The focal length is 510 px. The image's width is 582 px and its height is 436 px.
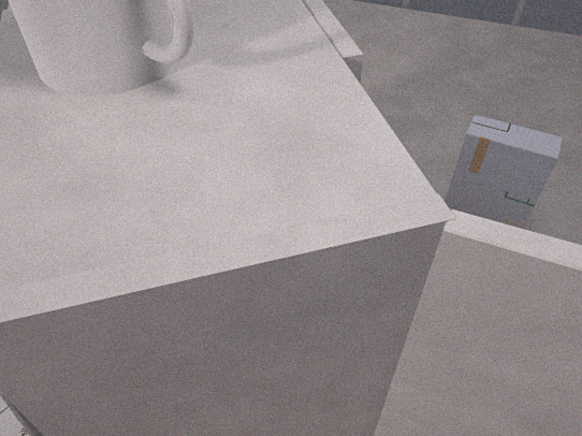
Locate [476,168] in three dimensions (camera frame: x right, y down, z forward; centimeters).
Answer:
(19.5, -5.3, 53.9)

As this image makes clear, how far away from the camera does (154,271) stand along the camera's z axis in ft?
0.656

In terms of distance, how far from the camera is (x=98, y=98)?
0.282m

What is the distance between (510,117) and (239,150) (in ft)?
2.271

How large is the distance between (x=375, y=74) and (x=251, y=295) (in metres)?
0.764

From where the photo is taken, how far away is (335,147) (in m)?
0.253

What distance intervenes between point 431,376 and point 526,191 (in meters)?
0.305

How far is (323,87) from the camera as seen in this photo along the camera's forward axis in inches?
11.37

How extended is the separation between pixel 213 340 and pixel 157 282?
0.174 feet

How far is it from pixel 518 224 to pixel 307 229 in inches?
16.75

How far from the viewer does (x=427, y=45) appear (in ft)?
3.192

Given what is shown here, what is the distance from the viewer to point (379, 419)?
14.60 inches

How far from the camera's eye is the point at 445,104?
0.843 metres

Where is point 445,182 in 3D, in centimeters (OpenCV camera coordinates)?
(21.6, -5.1, 71.7)

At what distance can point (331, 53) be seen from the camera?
314 mm

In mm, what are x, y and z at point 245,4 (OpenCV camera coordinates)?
(-33, -152, 360)

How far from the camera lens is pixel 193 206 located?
225mm
